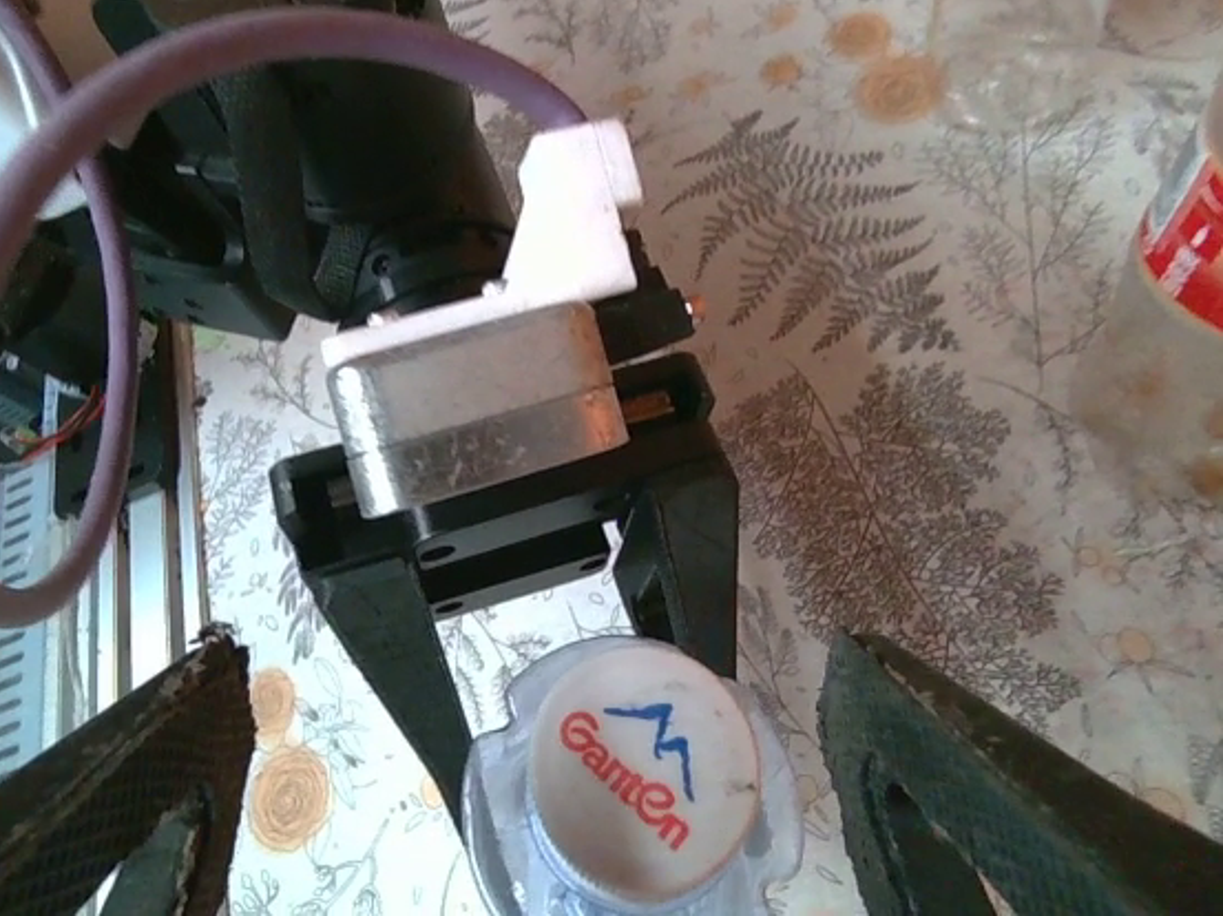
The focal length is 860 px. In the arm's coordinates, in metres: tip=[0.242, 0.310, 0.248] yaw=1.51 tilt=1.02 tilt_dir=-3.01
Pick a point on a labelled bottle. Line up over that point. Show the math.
Labelled bottle: pixel (631, 793)
Spot straight below the gripper: (584, 712)
Offset right in the picture ≈ 0.006 m
Offset up in the picture ≈ -0.010 m
Picture right, in the arm's axes = (cos(yaw), sin(yaw)) = (cos(1.51), sin(1.51)) = (0.061, 0.998)
Picture up, in the arm's axes = (-sin(yaw), cos(yaw)) = (-0.998, 0.061)
Move = offset right * picture right + offset up * picture up = 0.006 * (0.061, 0.998) + (-0.010) * (-0.998, 0.061) = (0.010, 0.005) m
Target = tip + move = (0.242, 0.310) + (0.010, 0.005) = (0.252, 0.315) m
Length of the move = sqrt(0.010^2 + 0.005^2) = 0.011 m
Lined up before the move (within 0.02 m)? 0.011 < 0.02, so yes
